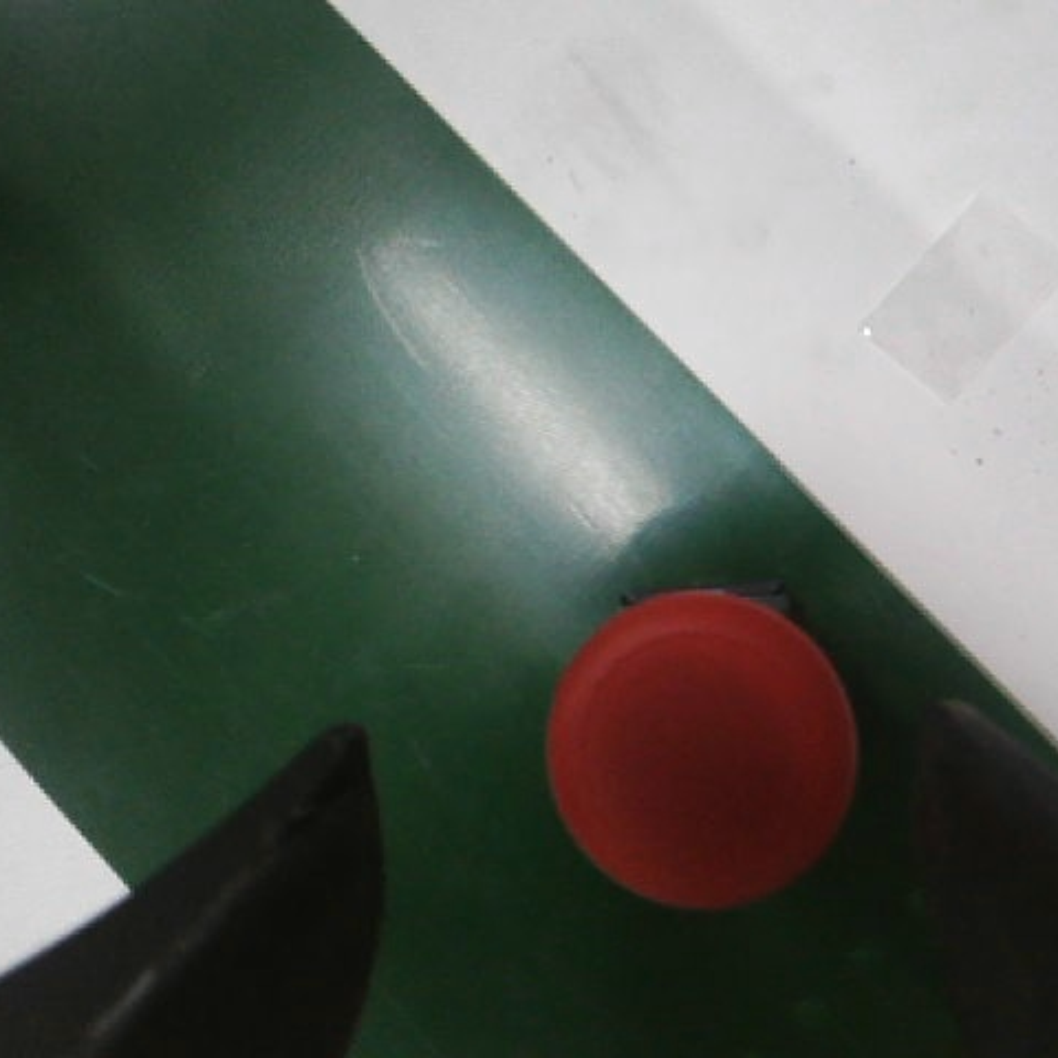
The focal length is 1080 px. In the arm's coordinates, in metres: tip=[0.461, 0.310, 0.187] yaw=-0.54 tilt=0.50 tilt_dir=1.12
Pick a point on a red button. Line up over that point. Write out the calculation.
Red button: pixel (699, 739)
Going straight down, the gripper lands at: (670, 782)
Offset right in the picture ≈ 0.004 m
Offset up in the picture ≈ 0.005 m
Picture right, in the arm's axes = (cos(yaw), sin(yaw)) = (cos(-0.54), sin(-0.54)) = (0.858, -0.514)
Picture up, in the arm's axes = (-sin(yaw), cos(yaw)) = (0.514, 0.858)
Move = offset right × picture right + offset up × picture up = 0.004 × (0.858, -0.514) + 0.005 × (0.514, 0.858) = (0.006, 0.002) m
Target = tip + move = (0.461, 0.310) + (0.006, 0.002) = (0.467, 0.312) m
Length of the move = √(0.006² + 0.002²) = 0.006 m
Lined up before the move (within 0.02 m)? 0.006 < 0.02, so yes
